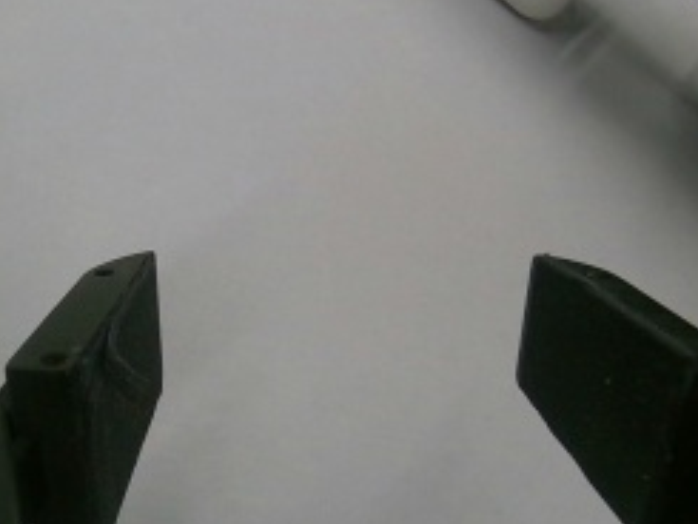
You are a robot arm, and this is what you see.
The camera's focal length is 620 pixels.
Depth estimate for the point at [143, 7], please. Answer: 23.6 cm.
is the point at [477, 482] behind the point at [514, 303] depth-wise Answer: No.
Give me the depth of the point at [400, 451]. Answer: 18.8 cm.
